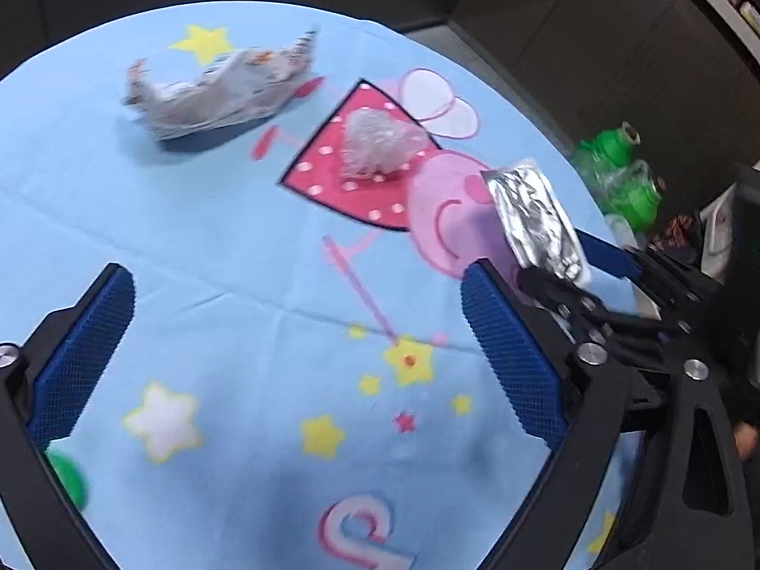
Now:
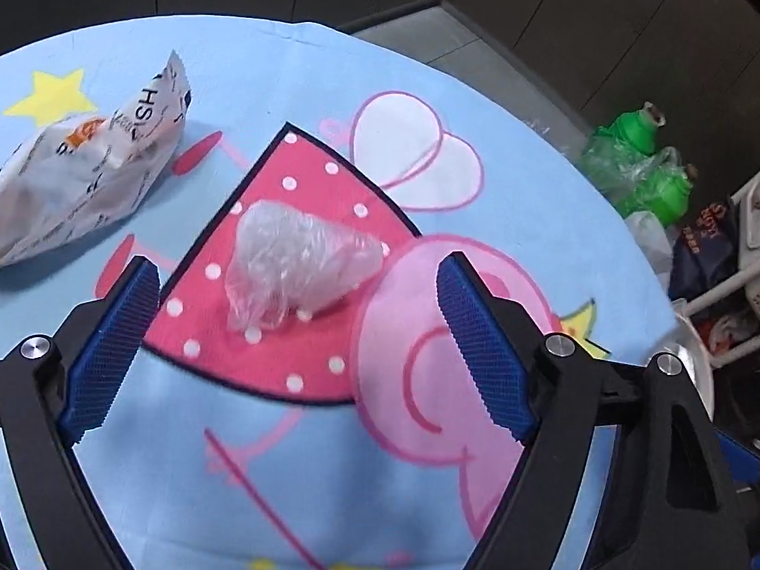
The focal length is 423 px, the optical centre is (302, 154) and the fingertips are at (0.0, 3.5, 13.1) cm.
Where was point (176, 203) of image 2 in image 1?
[298, 112]
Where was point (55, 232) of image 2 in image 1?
[235, 113]
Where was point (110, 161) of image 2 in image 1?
[275, 76]
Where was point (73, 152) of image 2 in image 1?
[255, 67]
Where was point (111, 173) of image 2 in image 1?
[272, 84]
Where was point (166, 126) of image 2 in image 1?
[305, 62]
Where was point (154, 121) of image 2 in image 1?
[305, 57]
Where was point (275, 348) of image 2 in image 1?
[363, 194]
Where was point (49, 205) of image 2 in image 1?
[235, 97]
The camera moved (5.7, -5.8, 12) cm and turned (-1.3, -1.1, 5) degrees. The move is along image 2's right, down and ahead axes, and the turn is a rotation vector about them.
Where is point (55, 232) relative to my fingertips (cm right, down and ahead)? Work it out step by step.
In image 1: (235, 113)
Lens distortion: too large to triangulate
Depth by eye ≈ 14.2 cm
Right of the camera ≈ -9.6 cm
Down from the camera ≈ 3.0 cm
Offset = (right, down, depth) − fingertips = (-9.6, 3.0, 14.2) − (0.0, 3.5, 13.1) = (-9.6, -0.5, 1.1) cm
Between the fingers? no
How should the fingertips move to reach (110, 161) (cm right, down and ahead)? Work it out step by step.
In image 1: (275, 76)
Lens distortion: too large to triangulate
Depth by eye ≈ 14.7 cm
Right of the camera ≈ -7.2 cm
Down from the camera ≈ 0.3 cm
Offset = (right, down, depth) − fingertips = (-7.2, 0.3, 14.7) − (0.0, 3.5, 13.1) = (-7.2, -3.2, 1.6) cm
Between the fingers? no
